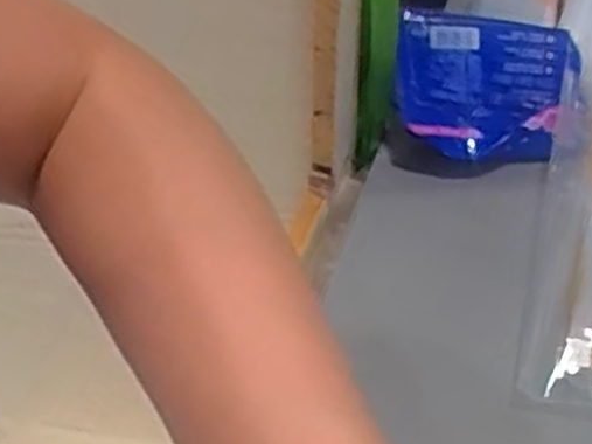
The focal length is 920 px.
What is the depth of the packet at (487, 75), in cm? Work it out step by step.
Endpoints: (394, 71), (580, 70)
True size ≈ 12.6 cm
Apparent size = √((580 - 394)² + (71 - 70)²) = 186 px
Depth = focal length × true size / apparent size = 920 × 12.6 / 186 = 62.3 cm
